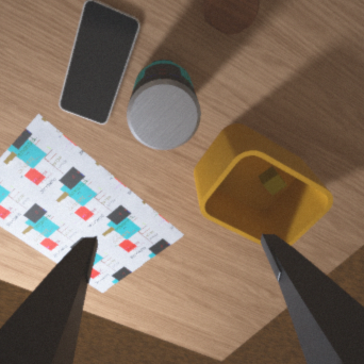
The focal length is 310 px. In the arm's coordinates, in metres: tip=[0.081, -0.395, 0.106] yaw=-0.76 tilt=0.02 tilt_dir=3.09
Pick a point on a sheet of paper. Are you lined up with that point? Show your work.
Sheet of paper: pixel (69, 205)
Going straight down, the gripper lands at: (170, 119)
Gap right in the picture ≈ -0.158 m
Gap up in the picture ≈ -0.182 m
Picture right, in the arm's axes = (cos(yaw), sin(yaw)) = (cos(-0.76), sin(-0.76)) = (0.725, -0.689)
Picture up, in the arm's axes = (-sin(yaw), cos(yaw)) = (0.689, 0.725)
Move = gap right * picture right + gap up * picture up = -0.158 * (0.725, -0.689) + (-0.182) * (0.689, 0.725) = (-0.240, -0.023) m
New position = tip + move = (0.081, -0.395) + (-0.240, -0.023) = (-0.159, -0.418) m
Distance to move = sqrt((-0.240)^2 + (-0.023)^2) = 0.241 m
Lined up (within 0.02 m)? 0.241 >= 0.02, so no
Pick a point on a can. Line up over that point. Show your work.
Can: pixel (163, 106)
Going straight down, the gripper lands at: (170, 119)
Gap right in the picture ≈ -0.007 m
Gap up in the picture ≈ 0.014 m
Picture right, in the arm's axes = (cos(yaw), sin(yaw)) = (cos(-0.76), sin(-0.76)) = (0.725, -0.689)
Picture up, in the arm's axes = (-sin(yaw), cos(yaw)) = (0.689, 0.725)
Move = gap right * picture right + gap up * picture up = -0.007 * (0.725, -0.689) + 0.014 * (0.689, 0.725) = (0.005, 0.015) m
New position = tip + move = (0.081, -0.395) + (0.005, 0.015) = (0.086, -0.380) m
Distance to move = sqrt(0.005^2 + 0.015^2) = 0.016 m
Lined up before the move (within 0.02 m)? 0.016 < 0.02, so yes
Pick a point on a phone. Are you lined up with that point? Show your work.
Phone: pixel (98, 61)
Going straight down, the gripper lands at: (170, 119)
Gap right in the picture ≈ -0.086 m
Gap up in the picture ≈ 0.038 m
Picture right, in the arm's axes = (cos(yaw), sin(yaw)) = (cos(-0.76), sin(-0.76)) = (0.725, -0.689)
Picture up, in the arm's axes = (-sin(yaw), cos(yaw)) = (0.689, 0.725)
Move = gap right * picture right + gap up * picture up = -0.086 * (0.725, -0.689) + 0.038 * (0.689, 0.725) = (-0.036, 0.087) m
New position = tip + move = (0.081, -0.395) + (-0.036, 0.087) = (0.045, -0.308) m
Distance to move = sqrt((-0.036)^2 + 0.087^2) = 0.094 m
Lined up (within 0.02 m)? 0.094 >= 0.02, so no
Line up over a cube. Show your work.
Cube: pixel (271, 180)
Going straight down, the gripper lands at: (170, 119)
Gap right in the picture ≈ 0.143 m
Gap up in the picture ≈ -0.123 m
Picture right, in the arm's axes = (cos(yaw), sin(yaw)) = (cos(-0.76), sin(-0.76)) = (0.725, -0.689)
Picture up, in the arm's axes = (-sin(yaw), cos(yaw)) = (0.689, 0.725)
Move = gap right * picture right + gap up * picture up = 0.143 * (0.725, -0.689) + (-0.123) * (0.689, 0.725) = (0.019, -0.188) m
New position = tip + move = (0.081, -0.395) + (0.019, -0.188) = (0.100, -0.583) m
Distance to move = sqrt(0.019^2 + (-0.188)^2) = 0.189 m
Lined up before the move (within 0.02 m)? 0.189 >= 0.02, so no
